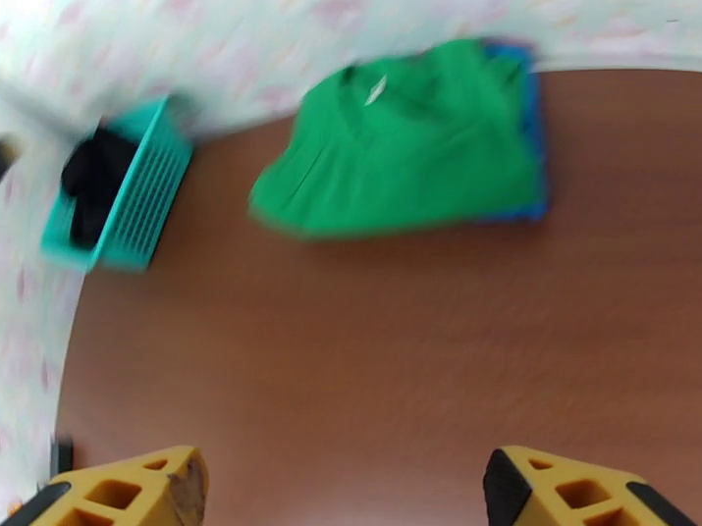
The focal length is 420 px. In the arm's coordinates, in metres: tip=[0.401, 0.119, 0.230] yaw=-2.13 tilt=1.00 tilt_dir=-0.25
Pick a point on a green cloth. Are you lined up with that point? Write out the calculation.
Green cloth: at (405, 143)
Going straight down, the gripper lands at: (492, 442)
Error right in the picture ≈ -0.029 m
Error up in the picture ≈ 0.219 m
Picture right, in the arm's axes = (cos(yaw), sin(yaw)) = (cos(-2.13), sin(-2.13)) = (-0.531, -0.848)
Picture up, in the arm's axes = (-sin(yaw), cos(yaw)) = (0.848, -0.531)
Move = error right * picture right + error up * picture up = -0.029 * (-0.531, -0.848) + 0.219 * (0.848, -0.531) = (0.201, -0.092) m
Goal = tip + move = (0.401, 0.119) + (0.201, -0.092) = (0.602, 0.027) m
Length of the move = sqrt(0.201^2 + (-0.092)^2) = 0.221 m
Lined up (within 0.02 m)? 0.221 >= 0.02, so no
